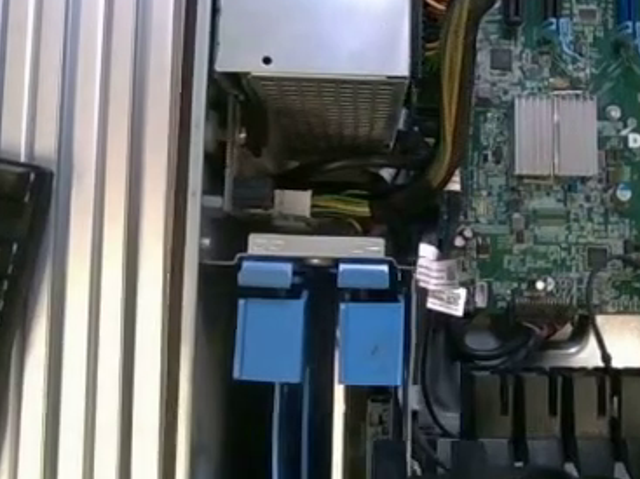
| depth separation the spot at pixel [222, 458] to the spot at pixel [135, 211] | 5.1 inches |
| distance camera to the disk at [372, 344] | 8.7 inches |
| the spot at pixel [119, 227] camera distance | 15.3 inches |
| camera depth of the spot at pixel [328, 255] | 8.7 inches |
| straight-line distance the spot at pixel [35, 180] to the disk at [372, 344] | 8.9 inches |
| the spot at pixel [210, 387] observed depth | 9.3 inches |
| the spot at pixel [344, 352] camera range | 8.7 inches |
